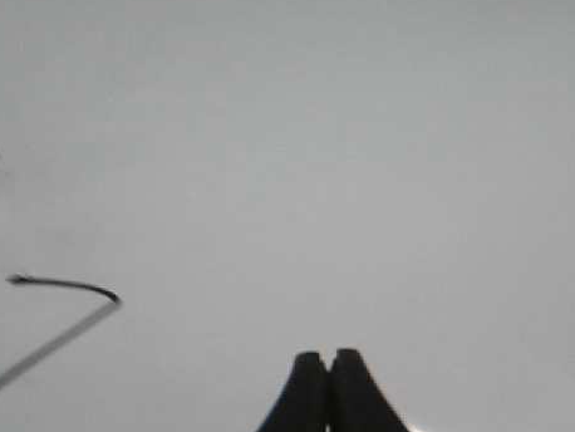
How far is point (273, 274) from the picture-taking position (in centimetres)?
31.3

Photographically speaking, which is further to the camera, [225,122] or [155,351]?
[225,122]

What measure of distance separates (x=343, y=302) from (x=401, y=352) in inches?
1.49

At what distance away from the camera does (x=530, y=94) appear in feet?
1.379

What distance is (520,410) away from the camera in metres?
0.271

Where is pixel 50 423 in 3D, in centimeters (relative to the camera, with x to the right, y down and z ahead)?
(-9.7, 8.6, 26.1)

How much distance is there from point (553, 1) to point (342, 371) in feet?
1.678

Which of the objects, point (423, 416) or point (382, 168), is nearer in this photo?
point (423, 416)

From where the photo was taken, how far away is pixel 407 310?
302 millimetres

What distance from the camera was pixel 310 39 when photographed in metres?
0.457

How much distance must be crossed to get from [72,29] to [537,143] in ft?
1.086

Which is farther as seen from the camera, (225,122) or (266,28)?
(266,28)

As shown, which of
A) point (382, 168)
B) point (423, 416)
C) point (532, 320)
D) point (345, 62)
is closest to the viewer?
point (423, 416)

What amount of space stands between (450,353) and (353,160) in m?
0.135

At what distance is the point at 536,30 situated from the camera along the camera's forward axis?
0.482 metres

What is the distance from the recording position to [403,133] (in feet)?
1.274

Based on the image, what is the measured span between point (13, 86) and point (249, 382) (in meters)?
0.257

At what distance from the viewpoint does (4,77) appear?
0.414m

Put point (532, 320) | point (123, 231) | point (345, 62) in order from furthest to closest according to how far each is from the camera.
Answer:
point (345, 62) > point (123, 231) > point (532, 320)

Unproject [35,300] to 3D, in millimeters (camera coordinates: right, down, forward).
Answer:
(-118, 40, 300)

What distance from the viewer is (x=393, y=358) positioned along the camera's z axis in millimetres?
284

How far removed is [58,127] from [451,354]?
26.2 centimetres

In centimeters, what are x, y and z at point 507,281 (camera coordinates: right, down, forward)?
(11.6, 3.5, 31.6)
